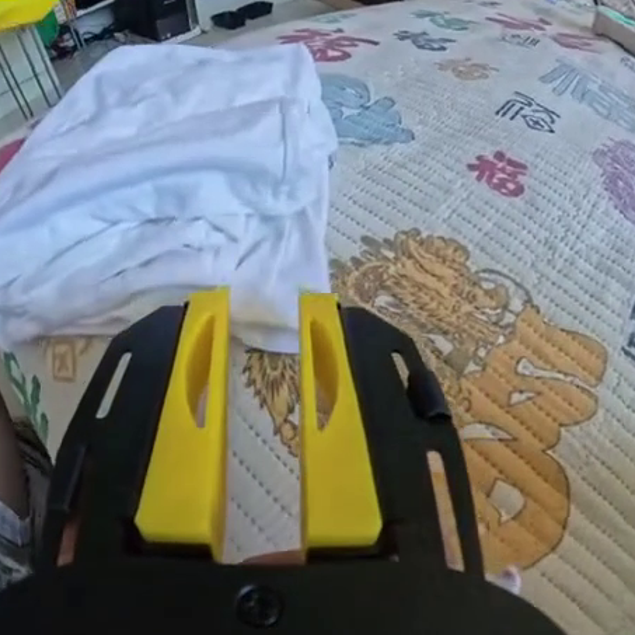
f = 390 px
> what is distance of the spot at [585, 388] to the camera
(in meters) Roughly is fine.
Around 0.22 m.
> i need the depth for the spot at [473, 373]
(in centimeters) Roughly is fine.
Roughly 22 cm.
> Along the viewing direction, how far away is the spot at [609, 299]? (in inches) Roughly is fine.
The camera is 10 in from the spot at [609, 299].
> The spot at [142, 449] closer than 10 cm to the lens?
Yes
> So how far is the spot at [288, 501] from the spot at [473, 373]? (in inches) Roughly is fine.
I'd say 5 in.
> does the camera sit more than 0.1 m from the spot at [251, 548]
Yes
